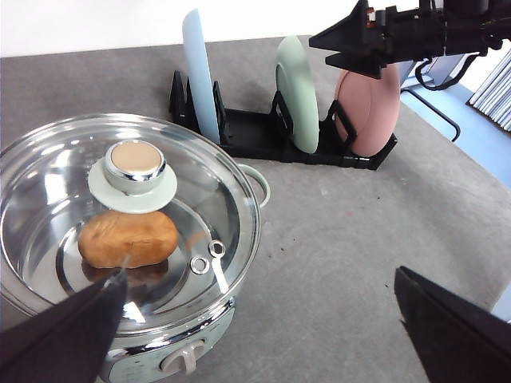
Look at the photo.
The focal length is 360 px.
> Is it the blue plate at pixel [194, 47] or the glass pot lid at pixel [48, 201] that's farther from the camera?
The blue plate.
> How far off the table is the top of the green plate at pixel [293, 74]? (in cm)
About 18.8 cm.
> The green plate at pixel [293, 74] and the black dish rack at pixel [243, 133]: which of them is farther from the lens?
The black dish rack.
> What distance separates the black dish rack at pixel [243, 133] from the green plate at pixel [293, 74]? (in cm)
About 16.2 cm.
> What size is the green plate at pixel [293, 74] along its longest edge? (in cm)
About 19.3 cm.
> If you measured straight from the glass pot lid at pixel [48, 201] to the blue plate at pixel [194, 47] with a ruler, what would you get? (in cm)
About 25.8 cm.
